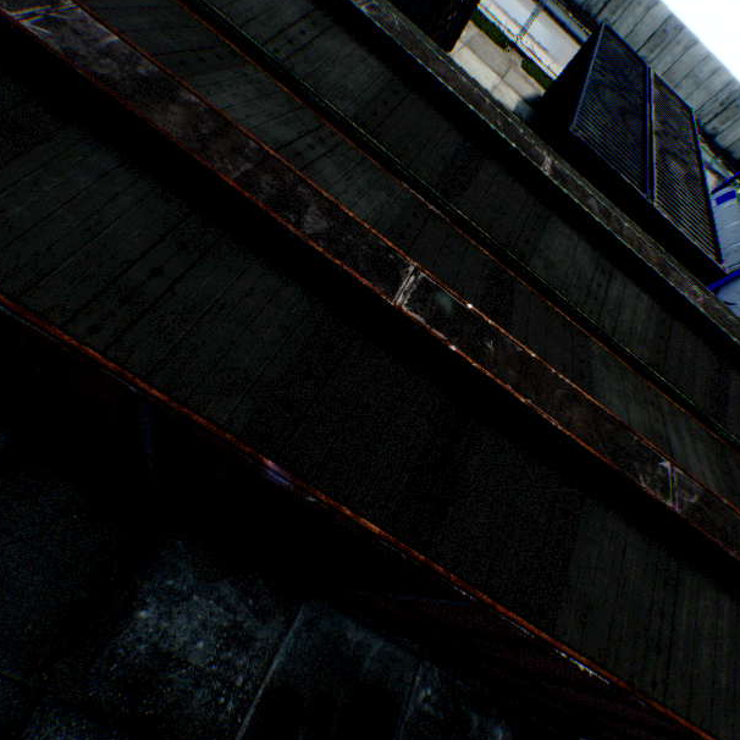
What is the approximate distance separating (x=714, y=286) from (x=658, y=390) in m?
13.3

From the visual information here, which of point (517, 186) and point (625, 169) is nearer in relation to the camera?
point (517, 186)

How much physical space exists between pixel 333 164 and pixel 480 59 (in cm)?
1772

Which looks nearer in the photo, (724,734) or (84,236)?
(84,236)

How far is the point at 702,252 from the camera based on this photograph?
368 inches

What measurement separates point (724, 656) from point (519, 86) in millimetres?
20761

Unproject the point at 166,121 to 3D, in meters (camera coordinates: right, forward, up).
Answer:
(-1.36, 2.65, 1.67)

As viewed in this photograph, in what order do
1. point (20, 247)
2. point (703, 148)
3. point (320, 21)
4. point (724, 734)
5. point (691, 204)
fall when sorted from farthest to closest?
point (703, 148), point (691, 204), point (320, 21), point (724, 734), point (20, 247)

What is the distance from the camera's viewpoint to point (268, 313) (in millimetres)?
2648

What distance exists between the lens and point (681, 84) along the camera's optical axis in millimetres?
27606

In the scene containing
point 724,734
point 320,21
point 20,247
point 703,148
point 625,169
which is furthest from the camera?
point 703,148

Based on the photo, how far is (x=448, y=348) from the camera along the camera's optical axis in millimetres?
2948

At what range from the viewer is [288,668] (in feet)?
16.0

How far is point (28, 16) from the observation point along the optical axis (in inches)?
98.9

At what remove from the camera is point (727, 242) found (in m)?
15.0

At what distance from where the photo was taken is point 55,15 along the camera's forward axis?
261 cm

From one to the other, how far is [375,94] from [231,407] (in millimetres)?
4080

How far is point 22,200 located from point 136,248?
0.62 metres

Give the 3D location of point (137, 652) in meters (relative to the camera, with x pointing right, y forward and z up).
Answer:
(-2.60, 4.34, -3.16)

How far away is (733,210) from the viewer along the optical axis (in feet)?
52.4

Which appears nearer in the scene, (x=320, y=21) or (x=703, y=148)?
(x=320, y=21)

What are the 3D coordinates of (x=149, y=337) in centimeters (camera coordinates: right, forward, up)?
(-130, 232, 19)

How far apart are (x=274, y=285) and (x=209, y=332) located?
0.56m
